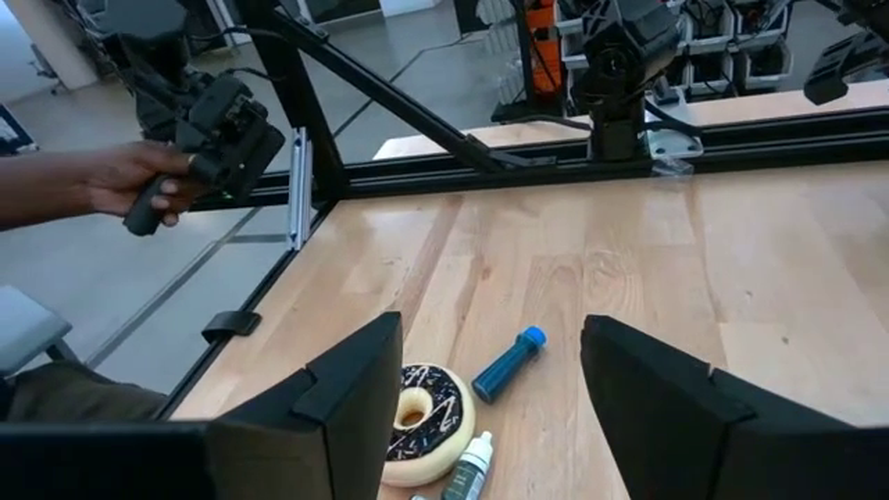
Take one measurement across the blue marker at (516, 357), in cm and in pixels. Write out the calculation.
True size ≈ 6.7 cm
Edge pixels: (478, 396), (543, 331)
Size in pixels = √((543 - 478)² + (396 - 331)²) = 92 px
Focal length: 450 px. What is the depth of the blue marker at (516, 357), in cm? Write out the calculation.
Distance from the camera = focal length × true size / size in pixels = 450 × 6.7 / 92 = 32.8 cm
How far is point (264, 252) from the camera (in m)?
2.22
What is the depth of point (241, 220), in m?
2.59
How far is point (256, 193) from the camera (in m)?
0.66
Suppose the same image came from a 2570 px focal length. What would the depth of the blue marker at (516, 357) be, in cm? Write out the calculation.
Distance from the camera = focal length × true size / size in pixels = 2570 × 6.7 / 92 = 187.2 cm
